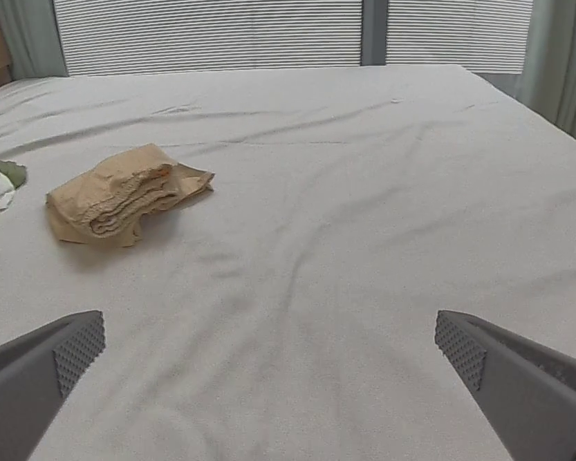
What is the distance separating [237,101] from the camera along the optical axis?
95.3 cm

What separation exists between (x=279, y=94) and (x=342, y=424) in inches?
35.03

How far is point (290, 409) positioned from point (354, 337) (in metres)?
0.103

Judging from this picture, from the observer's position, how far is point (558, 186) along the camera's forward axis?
0.592m

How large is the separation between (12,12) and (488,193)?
5.755 feet

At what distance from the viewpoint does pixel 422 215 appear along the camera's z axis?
551 mm

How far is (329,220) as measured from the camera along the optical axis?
0.547 m

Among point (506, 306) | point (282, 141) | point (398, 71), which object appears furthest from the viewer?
point (398, 71)

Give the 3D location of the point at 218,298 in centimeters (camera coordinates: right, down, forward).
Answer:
(-8.3, 8.3, 43.6)

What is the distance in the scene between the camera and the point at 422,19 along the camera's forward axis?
1211 millimetres

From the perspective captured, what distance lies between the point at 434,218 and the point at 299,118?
17.64 inches

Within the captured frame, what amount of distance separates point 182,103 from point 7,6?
995 mm

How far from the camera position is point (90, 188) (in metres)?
0.516

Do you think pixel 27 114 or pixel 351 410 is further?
pixel 27 114

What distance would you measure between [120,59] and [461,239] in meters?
1.454

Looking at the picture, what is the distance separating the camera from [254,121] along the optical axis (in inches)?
33.05

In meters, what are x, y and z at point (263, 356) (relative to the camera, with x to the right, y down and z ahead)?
(-0.025, 0.132, 0.378)

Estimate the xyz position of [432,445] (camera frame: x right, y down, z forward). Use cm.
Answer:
(12.7, 19.7, 30.0)

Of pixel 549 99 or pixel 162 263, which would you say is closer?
pixel 162 263

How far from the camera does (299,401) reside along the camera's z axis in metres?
0.340

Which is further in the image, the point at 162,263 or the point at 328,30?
the point at 328,30

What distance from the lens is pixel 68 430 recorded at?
303 millimetres

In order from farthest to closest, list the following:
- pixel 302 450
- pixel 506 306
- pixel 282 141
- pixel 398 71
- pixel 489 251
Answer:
pixel 398 71, pixel 282 141, pixel 489 251, pixel 506 306, pixel 302 450
